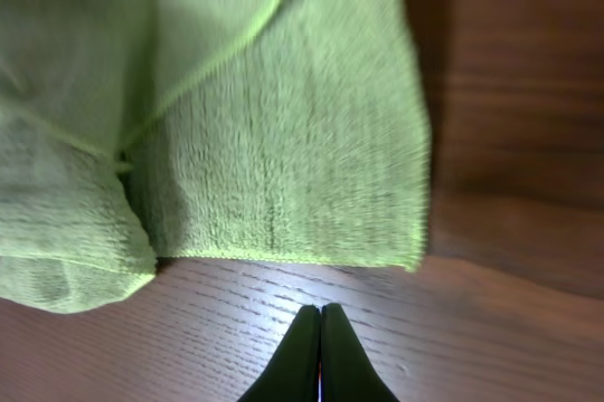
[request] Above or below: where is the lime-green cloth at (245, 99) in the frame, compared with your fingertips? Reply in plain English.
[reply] In the frame, the lime-green cloth at (245, 99) is above the fingertips.
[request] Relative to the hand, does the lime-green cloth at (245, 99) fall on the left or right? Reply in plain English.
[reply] Left.
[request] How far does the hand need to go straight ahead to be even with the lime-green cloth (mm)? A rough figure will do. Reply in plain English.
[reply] Around 85mm to go.
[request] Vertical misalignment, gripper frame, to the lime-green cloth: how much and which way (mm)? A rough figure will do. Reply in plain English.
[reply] Looks like 46mm up.
